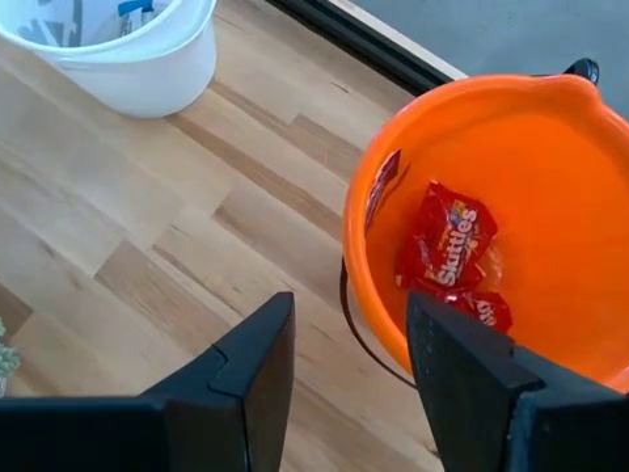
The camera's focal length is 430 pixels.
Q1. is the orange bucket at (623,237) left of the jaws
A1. No

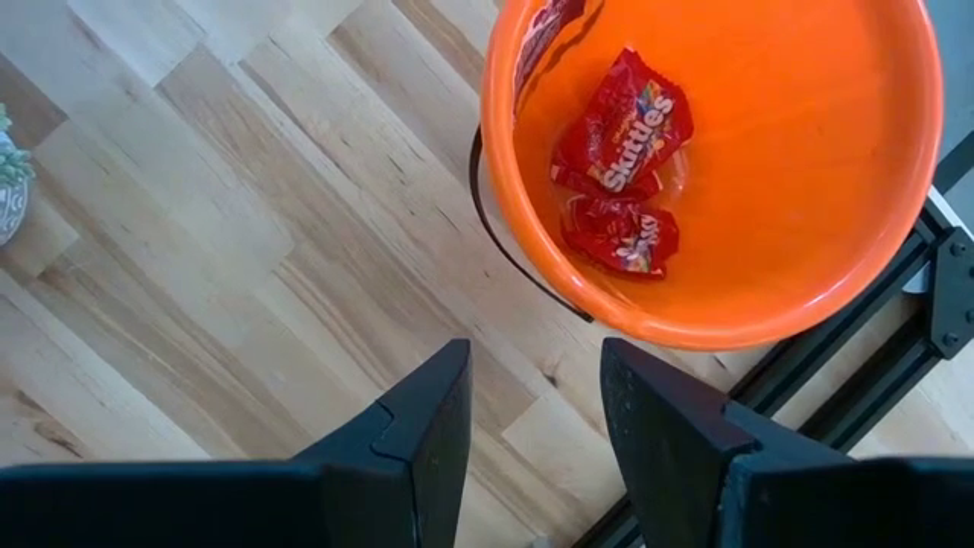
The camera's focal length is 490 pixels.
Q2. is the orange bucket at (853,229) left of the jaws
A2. No

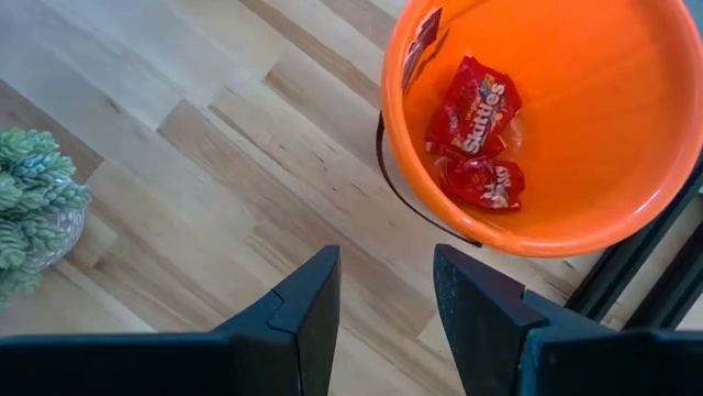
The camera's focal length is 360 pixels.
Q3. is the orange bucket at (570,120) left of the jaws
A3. No

